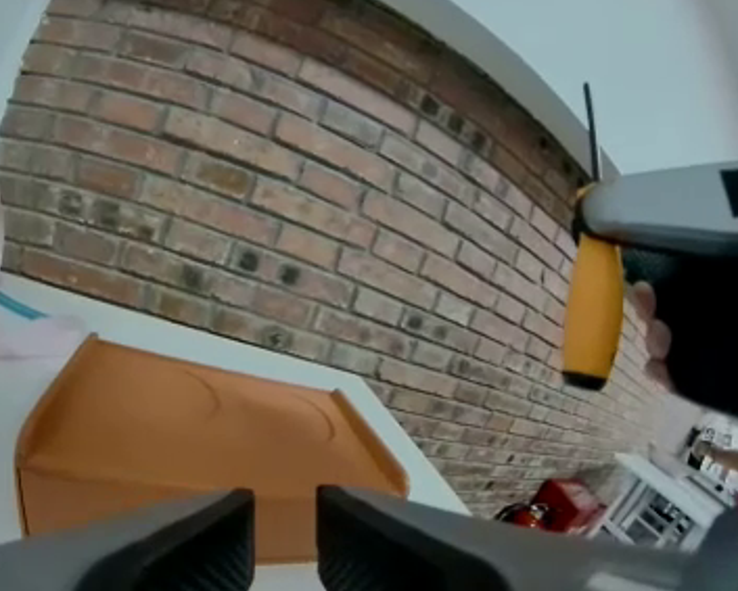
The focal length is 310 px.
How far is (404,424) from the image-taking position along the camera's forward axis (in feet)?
2.466

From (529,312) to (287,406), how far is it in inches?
30.68

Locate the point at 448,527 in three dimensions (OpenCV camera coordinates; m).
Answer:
(0.021, 0.051, 0.061)

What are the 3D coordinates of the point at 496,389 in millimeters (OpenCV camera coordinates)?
(363, 252, 864)

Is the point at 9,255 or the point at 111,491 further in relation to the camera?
the point at 9,255

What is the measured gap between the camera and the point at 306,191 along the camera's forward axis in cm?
53.8

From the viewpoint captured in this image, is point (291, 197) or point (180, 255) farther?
point (291, 197)

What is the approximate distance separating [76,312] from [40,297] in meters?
0.070

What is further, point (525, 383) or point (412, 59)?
point (525, 383)

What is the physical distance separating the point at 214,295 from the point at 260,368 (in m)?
0.155

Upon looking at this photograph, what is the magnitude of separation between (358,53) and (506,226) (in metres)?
0.483

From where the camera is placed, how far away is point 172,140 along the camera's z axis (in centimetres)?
42.5

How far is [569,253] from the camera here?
875 millimetres

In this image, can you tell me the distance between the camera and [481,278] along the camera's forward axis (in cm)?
74.6

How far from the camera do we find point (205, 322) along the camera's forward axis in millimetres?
505

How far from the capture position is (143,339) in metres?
0.371

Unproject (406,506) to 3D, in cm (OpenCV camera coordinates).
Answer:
(1.3, 5.6, 7.5)

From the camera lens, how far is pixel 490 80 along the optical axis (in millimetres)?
650

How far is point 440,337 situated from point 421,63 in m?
0.572

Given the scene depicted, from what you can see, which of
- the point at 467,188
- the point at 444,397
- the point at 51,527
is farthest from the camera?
the point at 444,397

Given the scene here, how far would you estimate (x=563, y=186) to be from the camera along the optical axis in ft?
2.661

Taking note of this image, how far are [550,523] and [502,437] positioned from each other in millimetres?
573

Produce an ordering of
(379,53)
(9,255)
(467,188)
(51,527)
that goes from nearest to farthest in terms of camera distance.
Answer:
(51,527) < (9,255) < (379,53) < (467,188)
